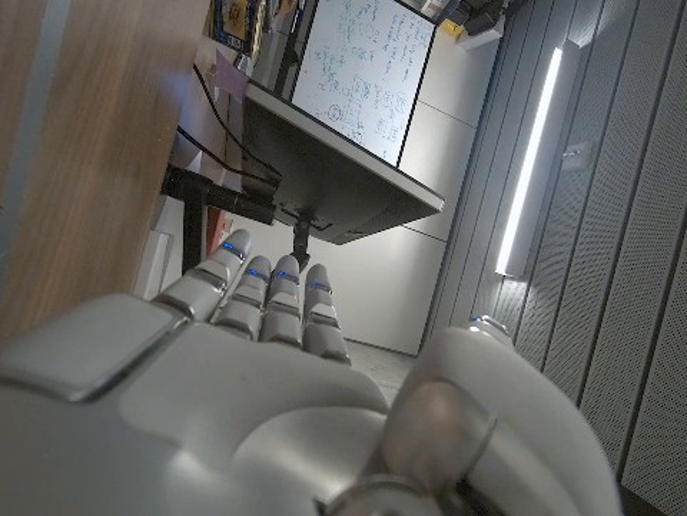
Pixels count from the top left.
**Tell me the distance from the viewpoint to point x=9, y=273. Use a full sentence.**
The z-distance from the camera to point x=9, y=273 is 212mm.

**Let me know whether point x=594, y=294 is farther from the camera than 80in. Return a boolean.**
False

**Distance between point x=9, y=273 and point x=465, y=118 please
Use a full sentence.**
From point x=9, y=273 to point x=465, y=118 it is 2767mm.

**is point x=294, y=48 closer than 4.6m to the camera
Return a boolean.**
True

